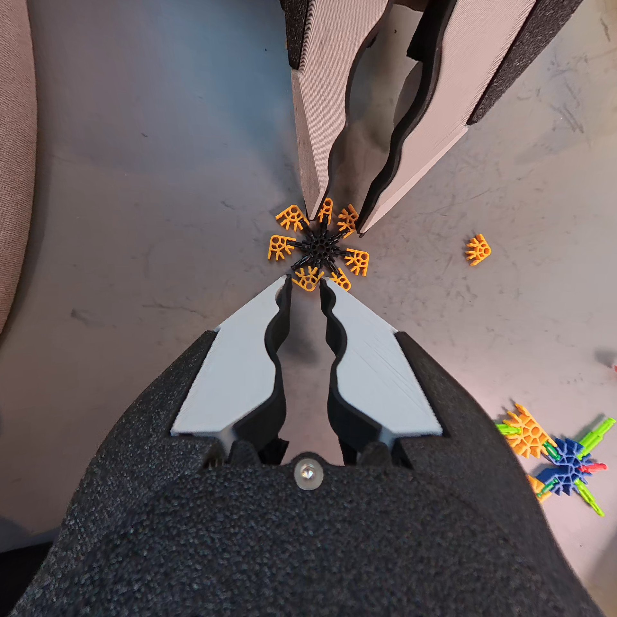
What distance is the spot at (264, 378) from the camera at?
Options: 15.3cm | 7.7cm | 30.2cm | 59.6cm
7.7cm
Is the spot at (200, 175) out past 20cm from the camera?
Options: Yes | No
No
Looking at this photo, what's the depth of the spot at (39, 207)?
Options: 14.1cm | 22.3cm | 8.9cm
14.1cm
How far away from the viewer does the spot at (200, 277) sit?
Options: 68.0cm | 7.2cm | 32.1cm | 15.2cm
15.2cm
